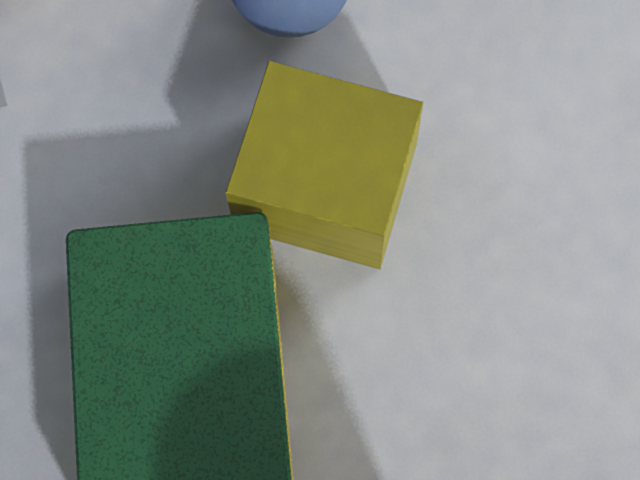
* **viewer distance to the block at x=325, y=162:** 0.43 m
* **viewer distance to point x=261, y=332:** 0.42 m
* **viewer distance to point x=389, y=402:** 0.45 m
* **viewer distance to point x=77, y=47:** 0.49 m
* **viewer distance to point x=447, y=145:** 0.47 m
